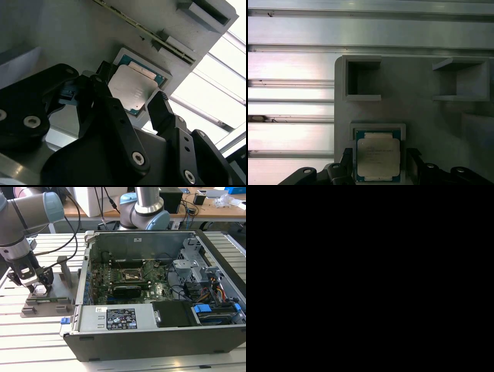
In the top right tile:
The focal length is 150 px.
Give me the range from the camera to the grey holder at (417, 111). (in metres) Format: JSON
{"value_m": 0.165}
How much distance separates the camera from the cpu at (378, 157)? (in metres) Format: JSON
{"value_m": 0.150}
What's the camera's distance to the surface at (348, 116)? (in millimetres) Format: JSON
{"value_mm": 163}
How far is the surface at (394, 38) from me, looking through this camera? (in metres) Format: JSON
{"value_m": 0.172}
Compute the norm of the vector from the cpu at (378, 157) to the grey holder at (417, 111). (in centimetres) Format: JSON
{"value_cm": 6.3}
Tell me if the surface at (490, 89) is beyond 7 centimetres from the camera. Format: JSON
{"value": true}
